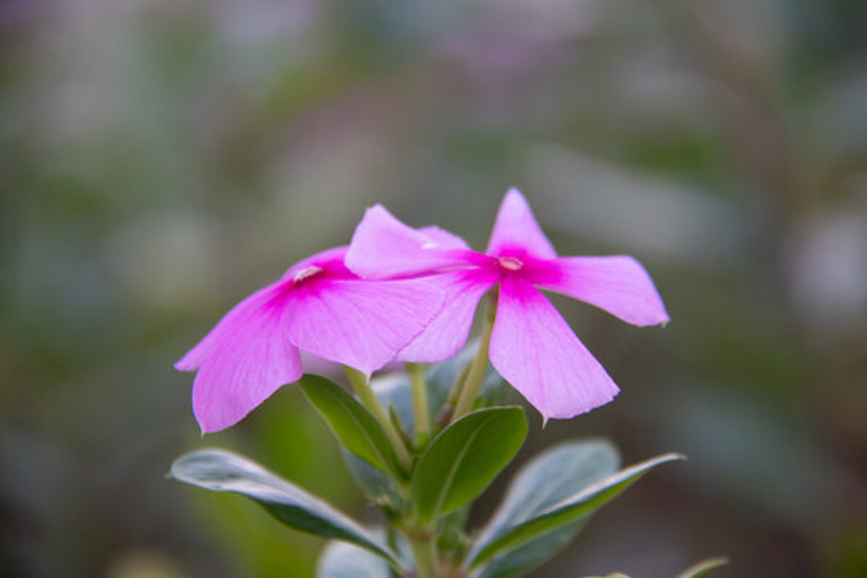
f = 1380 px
Any idea how wide the small leaf at top at column 466, row 459 is? In cm, please. Roughly is fine. Just the number.

1

real length of the pink flower at column 521, row 302? In cm, please. Roughly is fine. Just the number.

4

The plant stem at column 476, row 368 is how far from the flower petal at column 362, row 318? In cm, please. Roughly is fine. Just the number.

2

Please estimate how far the pink flower at column 521, row 302 lies from the green leaf at column 272, row 496. In cm, please. Roughly is fine. Just the number.

4

